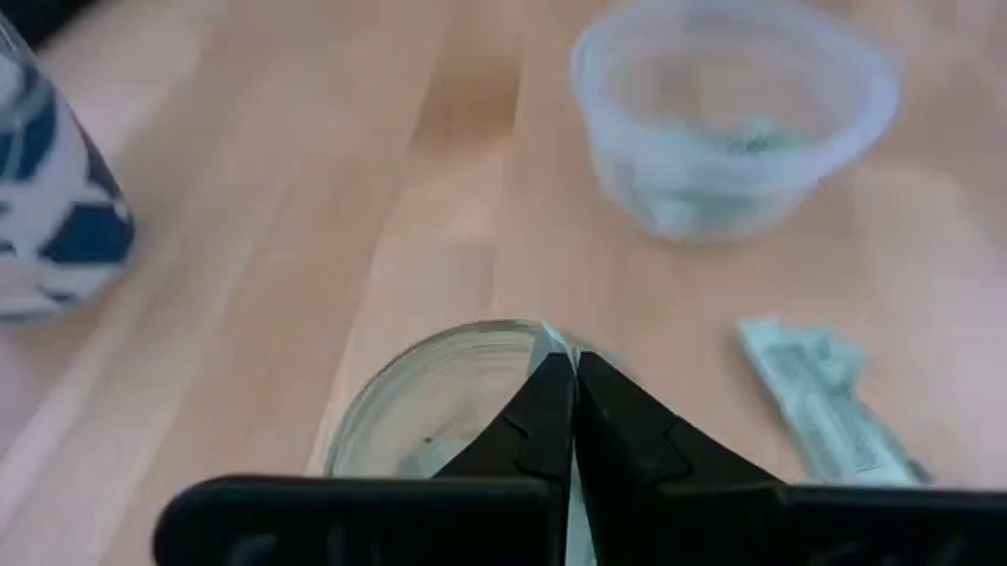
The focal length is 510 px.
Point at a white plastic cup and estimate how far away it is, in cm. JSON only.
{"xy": [740, 95], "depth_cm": 21.9}
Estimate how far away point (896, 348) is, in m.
0.167
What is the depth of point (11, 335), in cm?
17.5
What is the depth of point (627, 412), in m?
0.076
